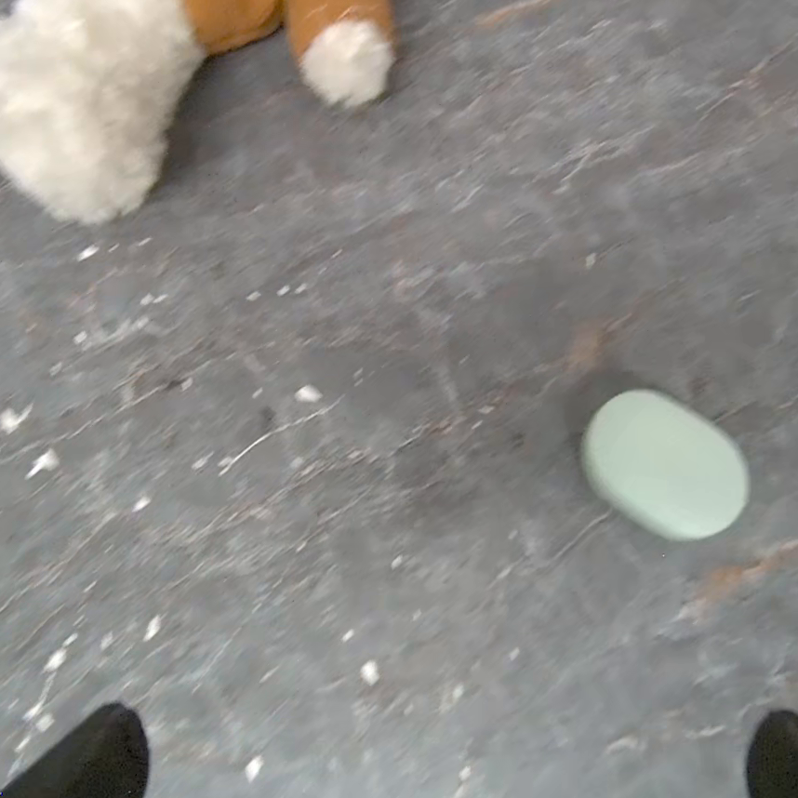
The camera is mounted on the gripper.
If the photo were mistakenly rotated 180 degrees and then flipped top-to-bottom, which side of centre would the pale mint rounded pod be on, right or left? Left
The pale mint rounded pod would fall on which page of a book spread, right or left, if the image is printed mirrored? Left
